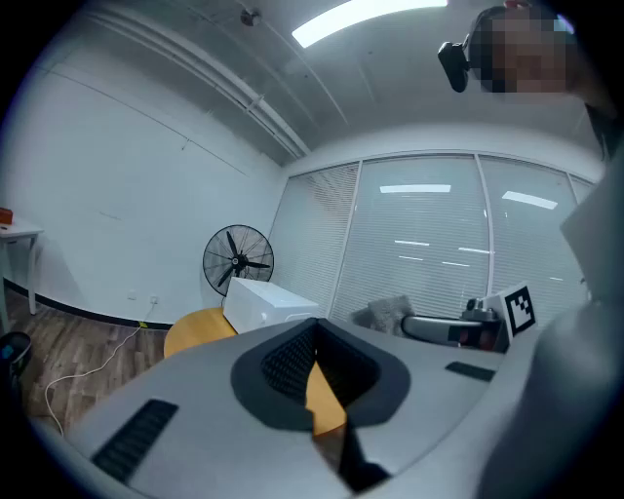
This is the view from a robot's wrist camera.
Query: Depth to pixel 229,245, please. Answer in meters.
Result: 1.44
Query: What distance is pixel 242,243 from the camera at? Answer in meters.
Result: 1.49
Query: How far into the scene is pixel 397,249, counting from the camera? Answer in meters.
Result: 1.01
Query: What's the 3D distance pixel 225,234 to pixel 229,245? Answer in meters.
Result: 0.13
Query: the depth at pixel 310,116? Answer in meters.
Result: 1.84
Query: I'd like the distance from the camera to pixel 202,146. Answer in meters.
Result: 1.27
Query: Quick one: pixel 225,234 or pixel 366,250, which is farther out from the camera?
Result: pixel 225,234
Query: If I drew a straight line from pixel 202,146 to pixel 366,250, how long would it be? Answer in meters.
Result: 2.11
